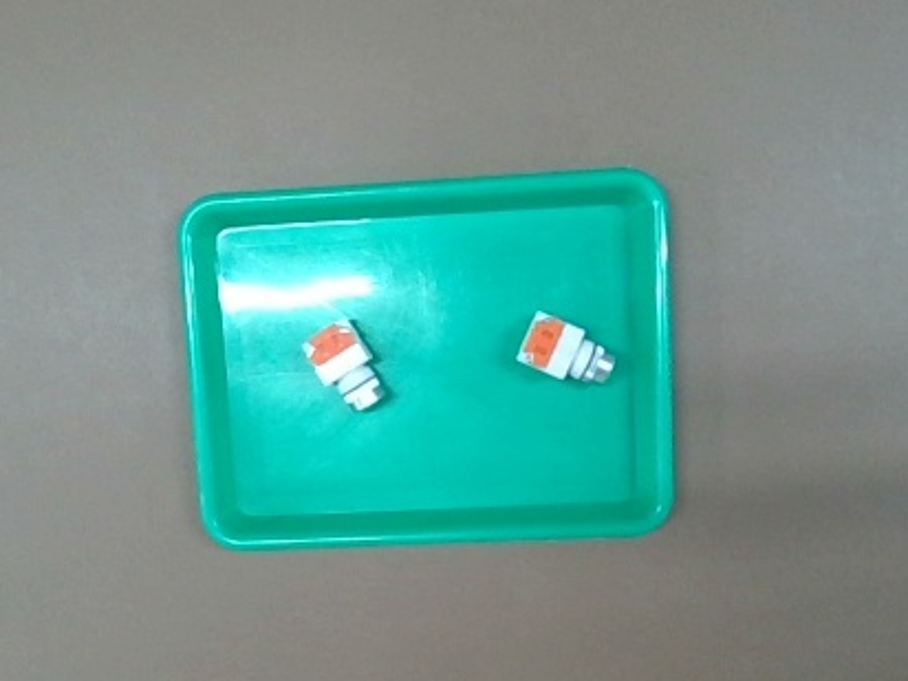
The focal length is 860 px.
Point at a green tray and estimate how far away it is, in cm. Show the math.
Position in the image: (477, 448)
Edges: (189, 375), (669, 349)
Apparent span = √((669 − 189)² + (375 − 349)²) = 481 px
Real span ≈ 33.7 cm
Distance from the camera = focal length × real span / apparent span = 860 × 33.7 / 481 = 60.3 cm
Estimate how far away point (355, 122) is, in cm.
60.1
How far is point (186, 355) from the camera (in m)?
0.63
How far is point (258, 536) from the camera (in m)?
0.62
